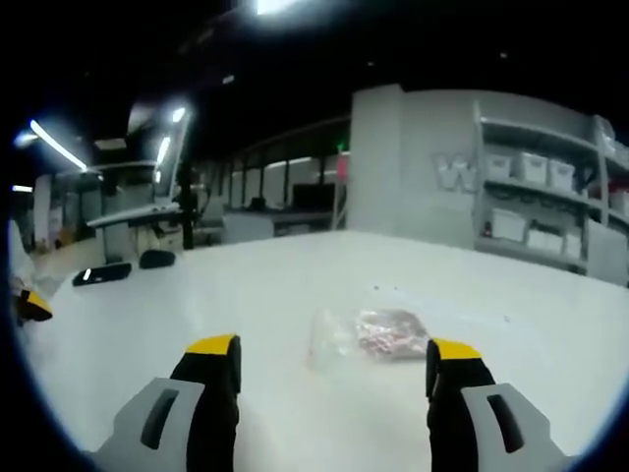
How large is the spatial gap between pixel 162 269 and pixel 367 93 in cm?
297.9

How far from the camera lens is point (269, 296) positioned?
0.300 meters

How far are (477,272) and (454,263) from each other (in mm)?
95

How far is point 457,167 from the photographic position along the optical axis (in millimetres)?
1971

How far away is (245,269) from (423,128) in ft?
8.728

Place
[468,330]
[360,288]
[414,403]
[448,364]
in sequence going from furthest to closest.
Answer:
1. [360,288]
2. [468,330]
3. [414,403]
4. [448,364]

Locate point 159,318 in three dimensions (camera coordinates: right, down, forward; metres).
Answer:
(-0.217, 0.094, 0.188)

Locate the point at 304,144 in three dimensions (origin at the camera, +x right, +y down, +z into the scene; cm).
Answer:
(-46.1, -190.0, 359.0)

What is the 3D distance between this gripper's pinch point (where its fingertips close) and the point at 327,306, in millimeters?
159

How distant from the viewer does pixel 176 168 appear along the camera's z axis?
0.380 m

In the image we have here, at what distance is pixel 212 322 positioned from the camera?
21.1cm

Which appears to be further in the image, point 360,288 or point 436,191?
point 436,191

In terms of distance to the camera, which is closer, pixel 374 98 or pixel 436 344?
pixel 436 344

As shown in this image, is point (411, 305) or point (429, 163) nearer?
point (411, 305)

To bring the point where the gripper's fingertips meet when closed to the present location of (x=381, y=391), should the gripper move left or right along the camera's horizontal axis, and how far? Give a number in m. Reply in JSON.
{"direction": "right", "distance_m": 0.032}

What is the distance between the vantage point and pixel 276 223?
208.5cm

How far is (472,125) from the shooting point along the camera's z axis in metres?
1.750

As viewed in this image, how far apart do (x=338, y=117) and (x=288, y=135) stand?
3.879ft

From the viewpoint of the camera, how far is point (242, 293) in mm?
298

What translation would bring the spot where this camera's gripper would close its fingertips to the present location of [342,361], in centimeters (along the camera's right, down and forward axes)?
(0.2, 5.4, 4.5)

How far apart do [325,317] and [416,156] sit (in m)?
2.550

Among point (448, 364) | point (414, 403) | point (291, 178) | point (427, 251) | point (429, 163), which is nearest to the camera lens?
point (448, 364)

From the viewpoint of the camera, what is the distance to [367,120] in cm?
233.5

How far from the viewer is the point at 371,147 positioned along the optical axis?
7.769 feet

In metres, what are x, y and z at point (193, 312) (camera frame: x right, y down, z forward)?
(-0.179, 0.090, 0.222)

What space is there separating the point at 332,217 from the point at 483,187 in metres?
1.823

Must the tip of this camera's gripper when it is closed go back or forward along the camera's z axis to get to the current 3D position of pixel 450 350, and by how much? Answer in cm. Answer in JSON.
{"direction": "back", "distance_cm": 4.5}
